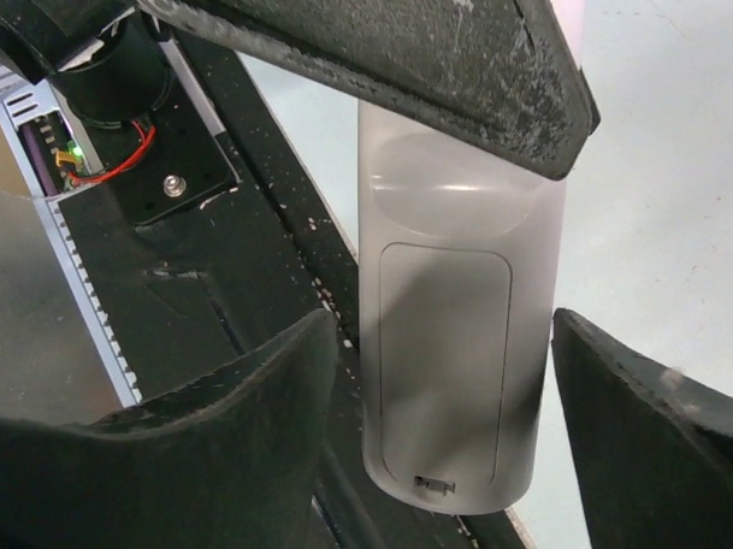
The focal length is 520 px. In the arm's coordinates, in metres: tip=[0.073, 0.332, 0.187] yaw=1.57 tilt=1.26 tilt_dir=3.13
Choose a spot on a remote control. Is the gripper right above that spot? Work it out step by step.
Remote control: at (460, 213)
Spot straight below the gripper: (444, 321)
Error right in the picture ≈ 0.002 m
Error up in the picture ≈ 0.006 m
Picture right, in the arm's axes = (cos(yaw), sin(yaw)) = (cos(1.57), sin(1.57)) = (0.001, 1.000)
Picture up, in the arm's axes = (-sin(yaw), cos(yaw)) = (-1.000, 0.001)
Move = error right · picture right + error up · picture up = 0.002 · (0.001, 1.000) + 0.006 · (-1.000, 0.001) = (-0.006, 0.002) m
Goal = tip + move = (0.073, 0.332) + (-0.006, 0.002) = (0.067, 0.334) m
Length of the move = √((-0.006)² + 0.002²) = 0.006 m
Lined up (within 0.02 m)? 0.006 < 0.02, so yes
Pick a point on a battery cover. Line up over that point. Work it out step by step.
Battery cover: at (442, 388)
Spot straight below the gripper: (444, 321)
Error right in the picture ≈ -0.001 m
Error up in the picture ≈ -0.024 m
Picture right, in the arm's axes = (cos(yaw), sin(yaw)) = (cos(1.57), sin(1.57)) = (0.001, 1.000)
Picture up, in the arm's axes = (-sin(yaw), cos(yaw)) = (-1.000, 0.001)
Move = error right · picture right + error up · picture up = -0.001 · (0.001, 1.000) + (-0.024) · (-1.000, 0.001) = (0.024, -0.001) m
Goal = tip + move = (0.073, 0.332) + (0.024, -0.001) = (0.097, 0.331) m
Length of the move = √(0.024² + (-0.001)²) = 0.024 m
Already lined up (within 0.02 m)? 0.024 ≥ 0.02, so no
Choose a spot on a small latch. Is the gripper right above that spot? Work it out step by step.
Small latch: at (435, 486)
Spot straight below the gripper: (444, 321)
Error right in the picture ≈ -0.003 m
Error up in the picture ≈ -0.044 m
Picture right, in the arm's axes = (cos(yaw), sin(yaw)) = (cos(1.57), sin(1.57)) = (0.001, 1.000)
Picture up, in the arm's axes = (-sin(yaw), cos(yaw)) = (-1.000, 0.001)
Move = error right · picture right + error up · picture up = -0.003 · (0.001, 1.000) + (-0.044) · (-1.000, 0.001) = (0.044, -0.003) m
Goal = tip + move = (0.073, 0.332) + (0.044, -0.003) = (0.117, 0.329) m
Length of the move = √(0.044² + (-0.003)²) = 0.044 m
Lined up (within 0.02 m)? 0.044 ≥ 0.02, so no
